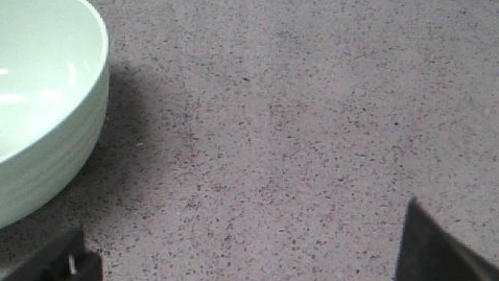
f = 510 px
<question>How far must the end effector move forward until its tips are level with the bowl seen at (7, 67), in millimeters? Digits only.</question>
<answer>285</answer>
<question>Say whether the bowl is left of the gripper. Write 1 for yes and 0 for no.</question>
<answer>1</answer>
